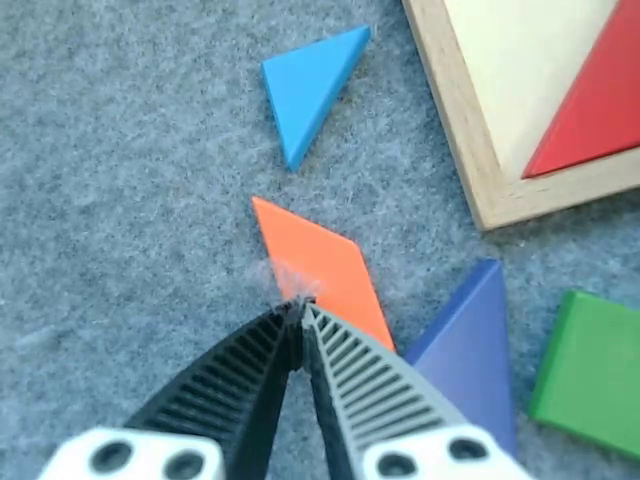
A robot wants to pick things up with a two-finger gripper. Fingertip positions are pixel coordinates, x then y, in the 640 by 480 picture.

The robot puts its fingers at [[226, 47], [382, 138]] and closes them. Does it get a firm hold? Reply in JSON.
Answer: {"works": true}

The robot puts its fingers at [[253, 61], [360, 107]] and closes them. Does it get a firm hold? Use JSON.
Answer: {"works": true}

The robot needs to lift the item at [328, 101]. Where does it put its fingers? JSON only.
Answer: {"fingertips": [[239, 59], [367, 125]]}

